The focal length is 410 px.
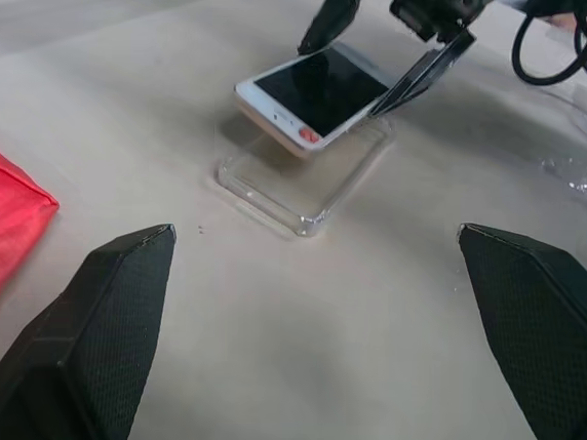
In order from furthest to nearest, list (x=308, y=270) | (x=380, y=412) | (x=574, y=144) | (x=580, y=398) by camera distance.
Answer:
(x=574, y=144) > (x=308, y=270) > (x=380, y=412) > (x=580, y=398)

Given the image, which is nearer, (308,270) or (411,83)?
(308,270)

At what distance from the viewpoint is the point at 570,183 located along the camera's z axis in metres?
0.292

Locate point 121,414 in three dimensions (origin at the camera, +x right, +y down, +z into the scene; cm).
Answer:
(-3.0, 3.4, 6.9)

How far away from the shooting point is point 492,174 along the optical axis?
0.271 meters

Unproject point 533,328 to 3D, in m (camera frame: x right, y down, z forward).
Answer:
(0.043, 0.019, 0.073)

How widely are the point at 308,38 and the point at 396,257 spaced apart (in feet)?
0.483

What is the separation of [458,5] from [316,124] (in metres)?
0.104

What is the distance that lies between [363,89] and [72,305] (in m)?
0.220

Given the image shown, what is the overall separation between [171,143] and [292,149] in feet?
0.212

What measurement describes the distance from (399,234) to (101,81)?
187 mm

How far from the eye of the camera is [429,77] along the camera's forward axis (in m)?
0.237

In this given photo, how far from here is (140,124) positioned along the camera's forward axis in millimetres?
212

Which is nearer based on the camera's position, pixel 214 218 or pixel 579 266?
pixel 579 266

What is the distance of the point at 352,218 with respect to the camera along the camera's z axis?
0.207m

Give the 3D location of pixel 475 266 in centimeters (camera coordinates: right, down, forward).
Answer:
(4.3, 1.1, 9.6)

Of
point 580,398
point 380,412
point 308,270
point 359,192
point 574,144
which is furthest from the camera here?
point 574,144

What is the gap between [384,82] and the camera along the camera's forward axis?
260 millimetres

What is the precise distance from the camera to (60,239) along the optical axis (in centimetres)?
15.2

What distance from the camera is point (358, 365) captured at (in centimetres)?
15.1

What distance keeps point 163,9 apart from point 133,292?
304 millimetres

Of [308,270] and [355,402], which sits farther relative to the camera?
[308,270]

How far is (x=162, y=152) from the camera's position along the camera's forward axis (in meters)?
0.203
